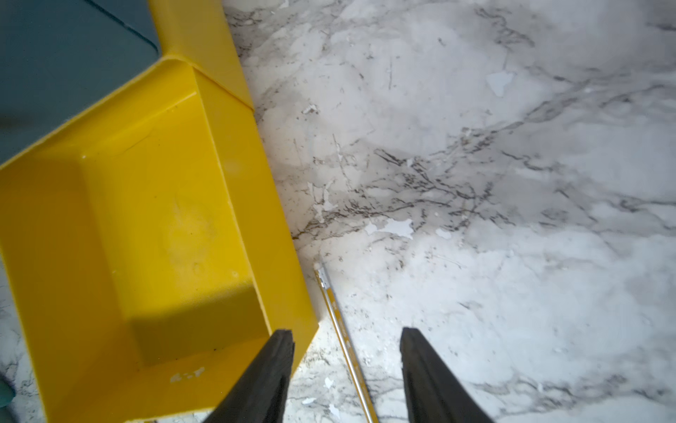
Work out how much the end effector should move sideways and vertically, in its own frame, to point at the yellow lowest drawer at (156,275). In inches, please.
Left: 6.4 in, down: 2.1 in.
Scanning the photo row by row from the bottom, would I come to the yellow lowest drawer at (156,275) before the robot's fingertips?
No.
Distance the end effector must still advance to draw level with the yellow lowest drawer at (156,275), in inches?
About 3.9 in.
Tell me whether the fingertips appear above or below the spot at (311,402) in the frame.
Above.
